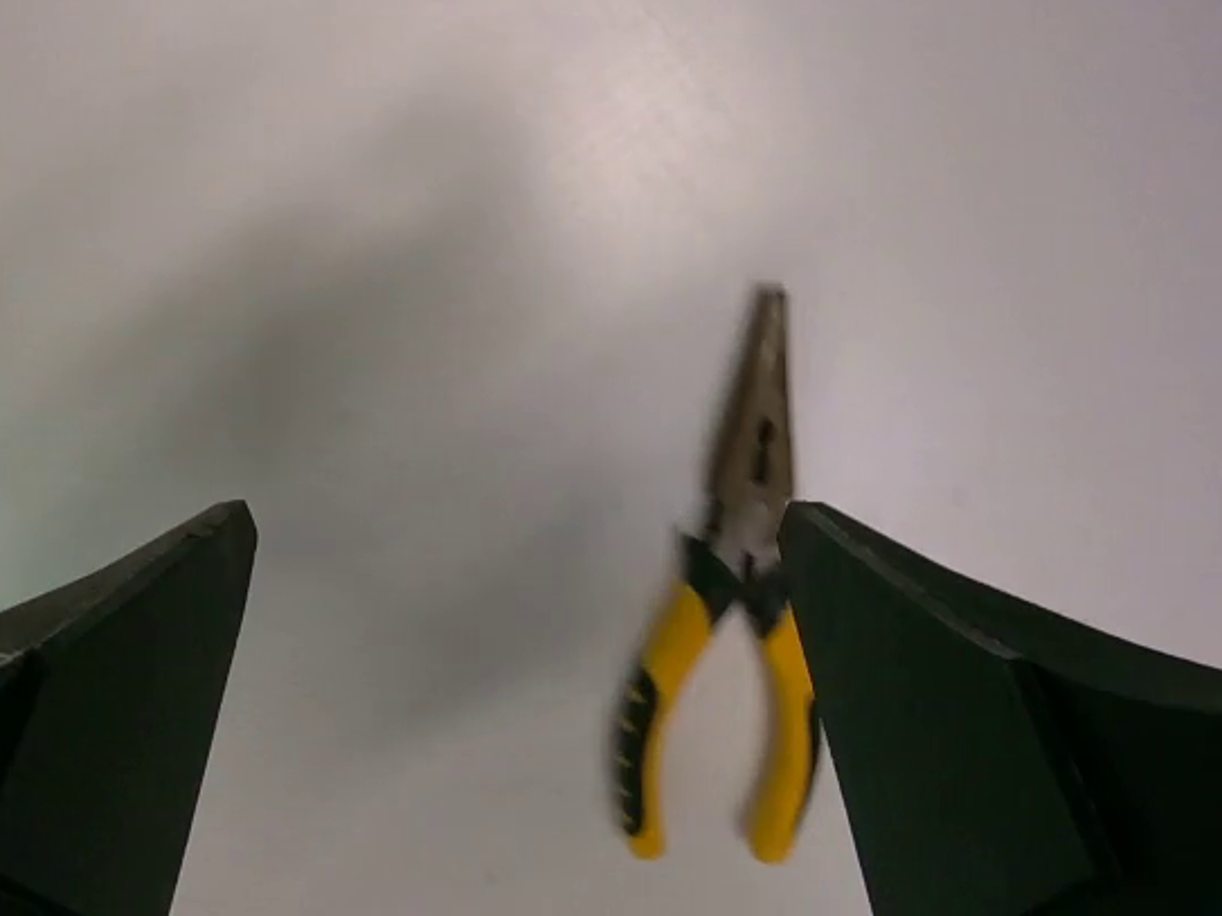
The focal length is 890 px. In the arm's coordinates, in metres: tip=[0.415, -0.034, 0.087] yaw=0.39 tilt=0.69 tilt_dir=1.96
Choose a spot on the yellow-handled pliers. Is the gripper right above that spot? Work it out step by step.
Yellow-handled pliers: pixel (732, 561)
Where the gripper would land: (518, 414)
Error right in the image ≈ 0.059 m
Error up in the image ≈ -0.043 m
Image right, in the arm's axes = (cos(yaw), sin(yaw)) = (cos(0.39), sin(0.39)) = (0.925, 0.380)
Image up, in the arm's axes = (-sin(yaw), cos(yaw)) = (-0.380, 0.925)
Move = error right × image right + error up × image up = 0.059 × (0.925, 0.380) + (-0.043) × (-0.380, 0.925) = (0.071, -0.017) m
New position = tip + move = (0.415, -0.034) + (0.071, -0.017) = (0.486, -0.051) m
Length of the move = √(0.071² + (-0.017)²) = 0.073 m
Lined up (within 0.02 m)? 0.073 ≥ 0.02, so no
